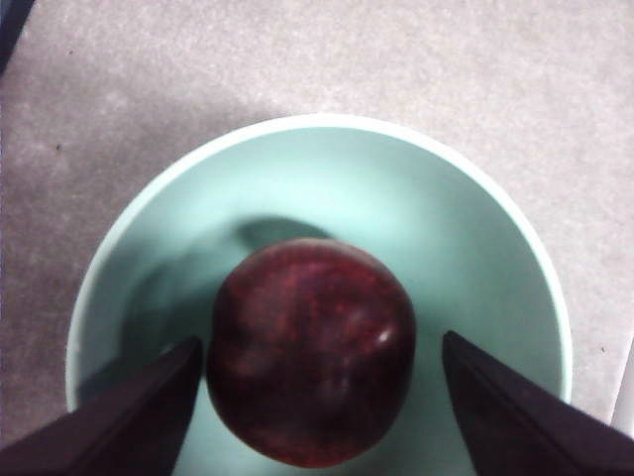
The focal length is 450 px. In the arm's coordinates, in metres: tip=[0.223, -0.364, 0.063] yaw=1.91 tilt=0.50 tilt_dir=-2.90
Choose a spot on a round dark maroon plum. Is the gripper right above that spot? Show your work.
Round dark maroon plum: at (310, 352)
Where the gripper would land: (328, 346)
Error right in the image ≈ -0.005 m
Error up in the image ≈ 0.001 m
Image right, in the arm's axes = (cos(yaw), sin(yaw)) = (cos(1.91), sin(1.91)) = (-0.333, 0.943)
Image up, in the arm's axes = (-sin(yaw), cos(yaw)) = (-0.943, -0.333)
Move = error right × image right + error up × image up = -0.005 × (-0.333, 0.943) + 0.001 × (-0.943, -0.333) = (0.001, -0.005) m
New position = tip + move = (0.223, -0.364) + (0.001, -0.005) = (0.224, -0.369) m
Length of the move = √(0.001² + (-0.005)²) = 0.005 m
Lined up (within 0.02 m)? 0.005 < 0.02, so yes
